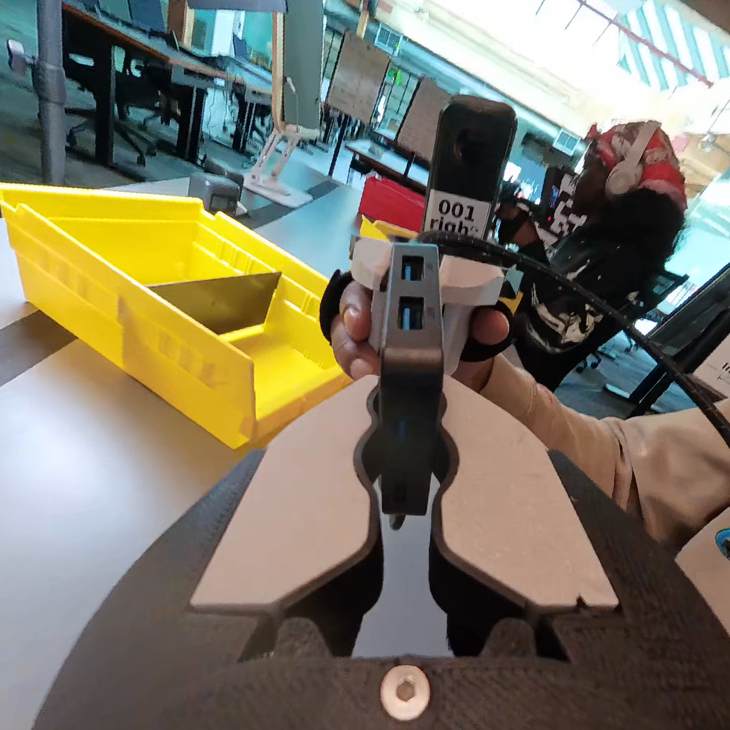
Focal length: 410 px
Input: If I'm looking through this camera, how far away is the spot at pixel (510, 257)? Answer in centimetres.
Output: 24.3 cm
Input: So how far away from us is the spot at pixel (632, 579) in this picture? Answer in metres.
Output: 0.059 m
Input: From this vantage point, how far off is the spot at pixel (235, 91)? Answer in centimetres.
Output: 387.9 cm
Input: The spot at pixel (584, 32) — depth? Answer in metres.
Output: 5.180 m
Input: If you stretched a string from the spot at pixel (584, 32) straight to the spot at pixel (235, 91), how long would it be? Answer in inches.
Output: 168.9 in
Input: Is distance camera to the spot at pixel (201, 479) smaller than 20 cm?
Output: no
